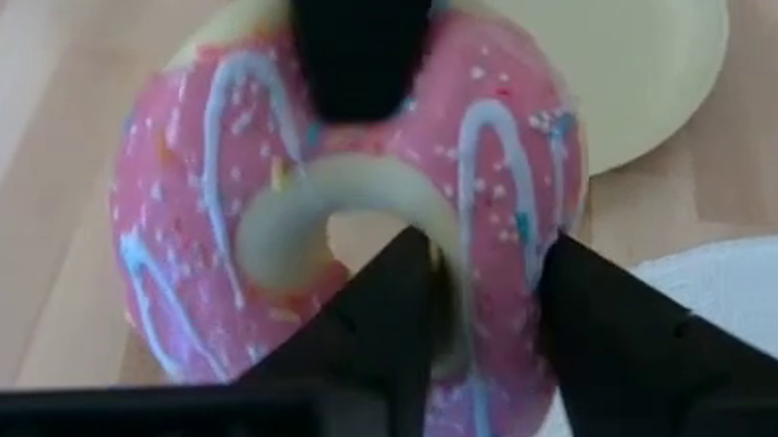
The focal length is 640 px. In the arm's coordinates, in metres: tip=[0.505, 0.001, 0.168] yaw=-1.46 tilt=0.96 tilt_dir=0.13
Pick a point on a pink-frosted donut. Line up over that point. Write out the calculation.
Pink-frosted donut: pixel (355, 203)
Going straight down, the gripper lands at: (495, 257)
Gap right in the picture ≈ -0.023 m
Gap up in the picture ≈ 0.004 m
Picture right, in the arm's axes = (cos(yaw), sin(yaw)) = (cos(-1.46), sin(-1.46)) = (0.111, -0.994)
Picture up, in the arm's axes = (-sin(yaw), cos(yaw)) = (0.994, 0.111)
Move = gap right · picture right + gap up · picture up = -0.023 · (0.111, -0.994) + 0.004 · (0.994, 0.111) = (0.001, 0.023) m
Target = tip + move = (0.505, 0.001) + (0.001, 0.023) = (0.506, 0.024) m
Length of the move = √(0.001² + 0.023²) = 0.023 m
Lined up before moving (within 0.02 m)? 0.023 ≥ 0.02, so no
